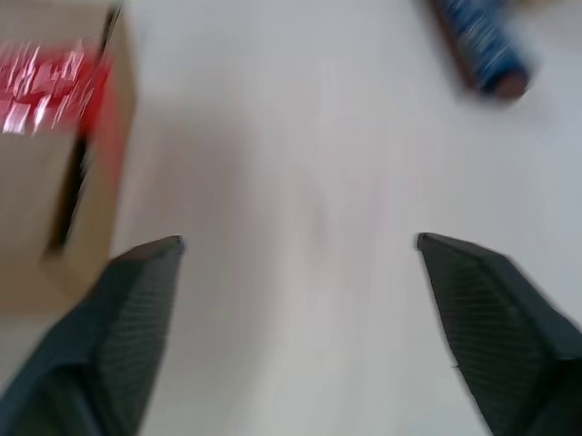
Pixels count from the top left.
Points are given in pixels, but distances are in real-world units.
Any idea how far the point at 439,311 is from the point at 274,308?
=> Approx. 9.8 cm.
Who is nearer to the camera, the point at 274,308 or the point at 446,278?
=> The point at 446,278.
Is it the point at 439,311 or the point at 54,153 that's closer to the camera?
=> The point at 439,311.
What is the depth value of the point at 172,249?
=> Approx. 9.1 cm.
Along the viewing direction, how far away is the point at 289,300?
=> Approx. 17.9 cm.
